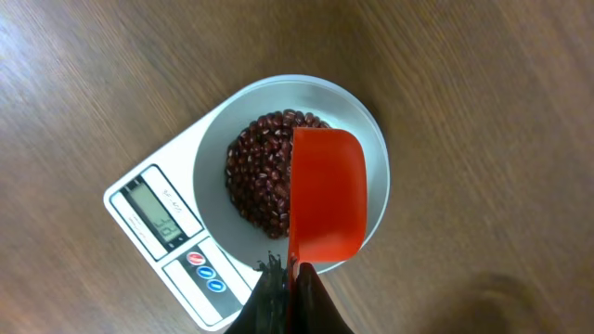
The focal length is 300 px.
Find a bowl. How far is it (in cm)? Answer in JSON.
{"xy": [303, 93], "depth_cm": 21.8}
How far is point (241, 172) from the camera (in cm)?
21.5
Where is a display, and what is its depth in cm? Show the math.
Position in the image: (147, 202)
Opposite edges: (135, 187), (174, 238)
Apparent size = sqrt((174 - 135)^2 + (238 - 187)^2) = 64 px
Physical size: about 5.3 cm
Distance = focal length * physical size / apparent size = 300 * 5.3 / 64 = 24.8 cm
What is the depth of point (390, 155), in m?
0.266
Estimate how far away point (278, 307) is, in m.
0.067
